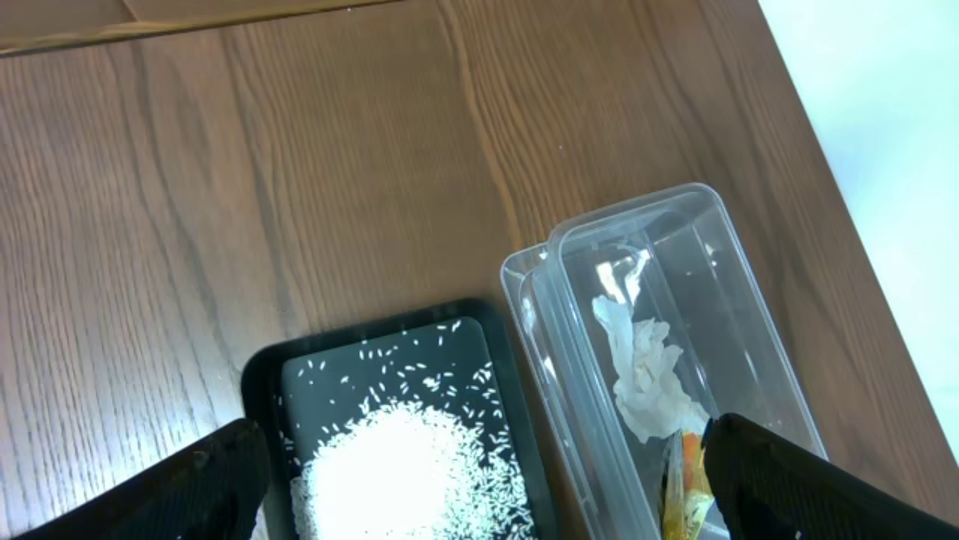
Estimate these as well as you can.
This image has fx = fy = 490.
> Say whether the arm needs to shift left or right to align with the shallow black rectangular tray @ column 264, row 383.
Confirmed: left.
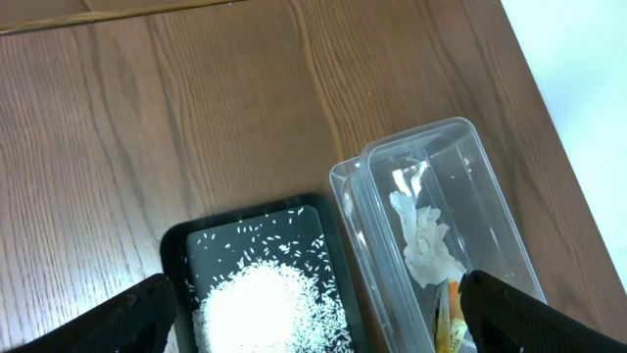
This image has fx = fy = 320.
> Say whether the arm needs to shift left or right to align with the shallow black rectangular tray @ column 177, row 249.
Confirmed: left.
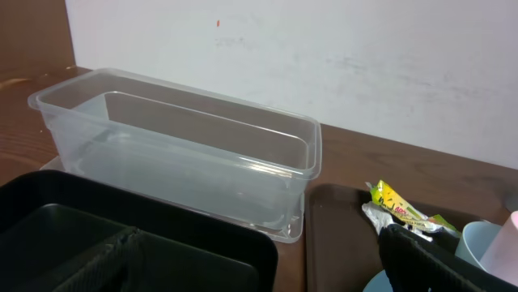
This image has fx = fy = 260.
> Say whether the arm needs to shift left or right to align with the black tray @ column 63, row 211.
Confirmed: left.
